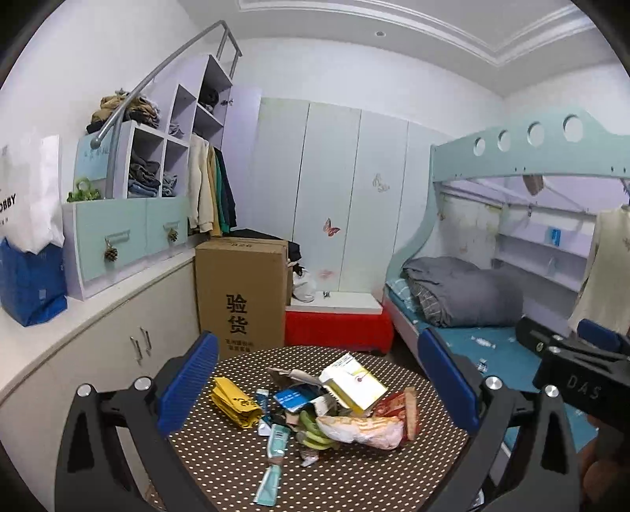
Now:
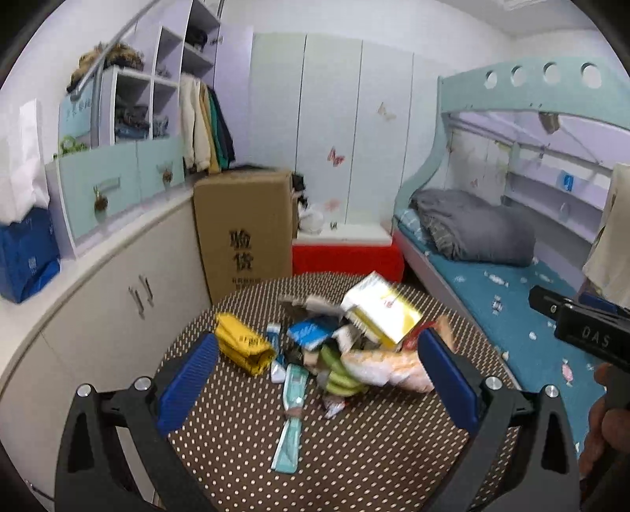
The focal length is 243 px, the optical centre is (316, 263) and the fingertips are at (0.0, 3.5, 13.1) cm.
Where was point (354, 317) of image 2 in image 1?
[329, 389]
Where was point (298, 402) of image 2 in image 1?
[280, 453]
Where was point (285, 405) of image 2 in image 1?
[268, 454]
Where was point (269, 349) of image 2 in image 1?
[258, 409]
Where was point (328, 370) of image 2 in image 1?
[305, 429]
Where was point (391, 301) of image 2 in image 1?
[361, 377]
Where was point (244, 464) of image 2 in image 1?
[231, 497]
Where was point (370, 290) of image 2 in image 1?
[344, 367]
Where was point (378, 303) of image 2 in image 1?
[350, 378]
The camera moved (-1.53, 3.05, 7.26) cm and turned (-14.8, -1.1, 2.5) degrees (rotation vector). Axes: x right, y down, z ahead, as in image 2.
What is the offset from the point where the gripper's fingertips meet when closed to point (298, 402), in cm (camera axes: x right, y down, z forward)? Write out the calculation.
In image 1: (280, 453)
Lens distortion: too large to triangulate
Depth ≈ 26.6 cm
Right of the camera ≈ -2.3 cm
Down from the camera ≈ 17.3 cm
From the fingertips = (right, down, depth) - fingertips = (-2.3, 17.3, 26.6) - (0.0, 3.5, 13.1) = (-2.3, 13.8, 13.5) cm
Between the fingers? no
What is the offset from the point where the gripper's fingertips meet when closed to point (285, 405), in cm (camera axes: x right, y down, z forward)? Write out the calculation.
In image 1: (268, 454)
Lens distortion: too large to triangulate
Depth ≈ 26.5 cm
Right of the camera ≈ -4.0 cm
Down from the camera ≈ 17.9 cm
From the fingertips = (right, down, depth) - fingertips = (-4.0, 17.9, 26.5) - (0.0, 3.5, 13.1) = (-4.0, 14.4, 13.4) cm
Between the fingers? no
